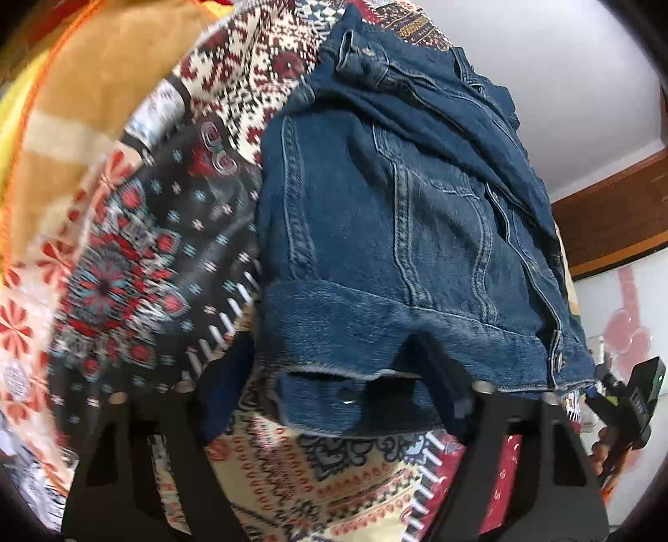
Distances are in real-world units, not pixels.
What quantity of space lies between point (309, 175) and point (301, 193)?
0.68 inches

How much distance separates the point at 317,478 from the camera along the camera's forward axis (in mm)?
93

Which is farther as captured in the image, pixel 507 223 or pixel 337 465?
pixel 507 223

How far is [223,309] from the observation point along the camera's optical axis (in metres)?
0.14

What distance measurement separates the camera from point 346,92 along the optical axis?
19.6 cm

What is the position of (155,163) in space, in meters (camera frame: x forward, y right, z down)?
(0.117, -0.108, -0.063)

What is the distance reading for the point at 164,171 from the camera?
0.12m

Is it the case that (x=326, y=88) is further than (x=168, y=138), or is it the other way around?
(x=326, y=88)

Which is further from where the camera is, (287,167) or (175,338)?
(287,167)

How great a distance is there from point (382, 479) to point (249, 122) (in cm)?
25.4

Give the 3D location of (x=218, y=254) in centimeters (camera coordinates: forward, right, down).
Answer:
(15.1, -7.4, -0.8)

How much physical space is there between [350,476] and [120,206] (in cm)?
18.6

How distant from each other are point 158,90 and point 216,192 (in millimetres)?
87

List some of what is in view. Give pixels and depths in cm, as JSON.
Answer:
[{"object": "patchwork-patterned bedspread", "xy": [138, 259], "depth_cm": 11.5}, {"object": "dark blue denim jacket", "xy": [400, 233], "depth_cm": 16.1}]

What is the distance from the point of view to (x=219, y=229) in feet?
0.51

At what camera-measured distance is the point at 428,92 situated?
0.730 feet

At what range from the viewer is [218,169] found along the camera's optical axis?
0.15 metres

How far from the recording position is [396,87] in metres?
0.21
